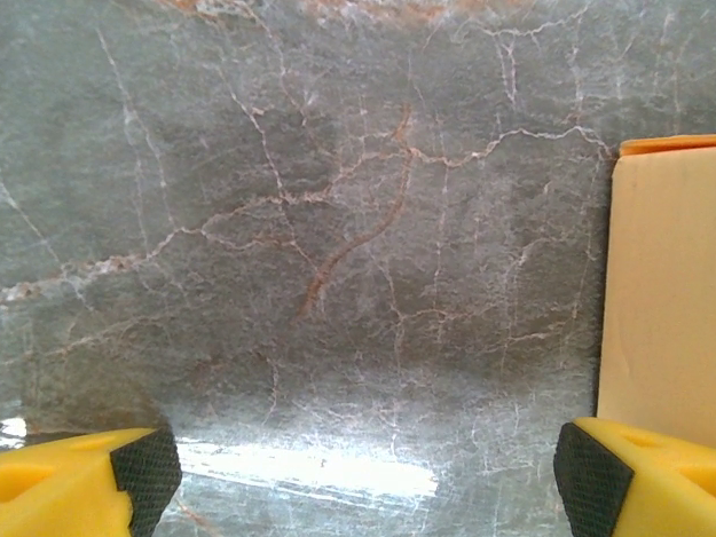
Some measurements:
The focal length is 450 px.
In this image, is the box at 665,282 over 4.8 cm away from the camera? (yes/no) Yes
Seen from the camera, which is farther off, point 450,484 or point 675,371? point 450,484
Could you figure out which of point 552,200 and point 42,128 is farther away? point 552,200
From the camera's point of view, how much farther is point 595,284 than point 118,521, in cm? 2.7
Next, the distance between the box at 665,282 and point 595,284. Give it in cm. 1.9
